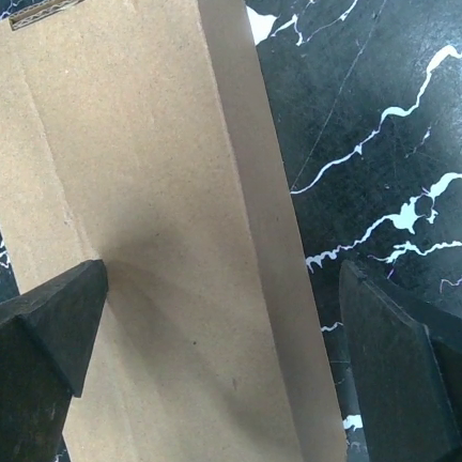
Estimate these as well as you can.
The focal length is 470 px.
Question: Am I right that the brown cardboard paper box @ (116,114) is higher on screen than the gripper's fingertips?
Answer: Yes

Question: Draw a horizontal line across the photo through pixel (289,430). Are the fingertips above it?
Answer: Yes

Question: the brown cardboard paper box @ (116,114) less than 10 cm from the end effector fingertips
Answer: Yes

